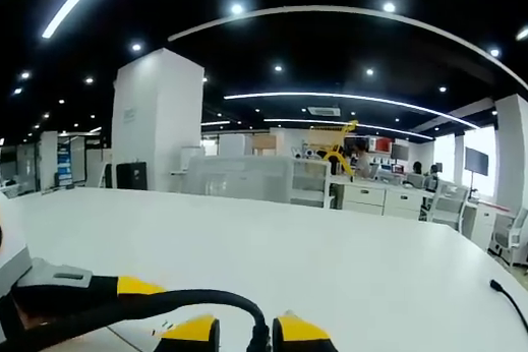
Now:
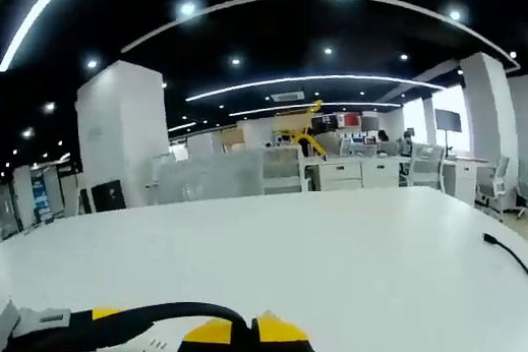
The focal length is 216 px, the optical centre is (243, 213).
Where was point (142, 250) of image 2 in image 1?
[164, 235]
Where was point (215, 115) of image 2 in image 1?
[250, 117]
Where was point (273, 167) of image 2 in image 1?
[300, 178]
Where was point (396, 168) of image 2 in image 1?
[418, 201]
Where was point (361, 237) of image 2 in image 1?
[379, 260]
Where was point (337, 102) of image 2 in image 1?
[371, 125]
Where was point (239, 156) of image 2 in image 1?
[269, 161]
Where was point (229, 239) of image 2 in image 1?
[252, 239]
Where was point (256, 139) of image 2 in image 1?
[287, 149]
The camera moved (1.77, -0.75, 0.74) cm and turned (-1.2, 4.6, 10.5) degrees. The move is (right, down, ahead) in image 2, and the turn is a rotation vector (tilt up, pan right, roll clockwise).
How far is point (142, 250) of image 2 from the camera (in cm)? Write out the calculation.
Same point in image 1: (164, 235)
Lens distortion: too large to triangulate
Depth by eye ≈ 38.8 cm
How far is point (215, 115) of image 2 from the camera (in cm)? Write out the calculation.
Same point in image 1: (250, 117)
Lens distortion: too large to triangulate
Depth by eye ≈ 518.5 cm
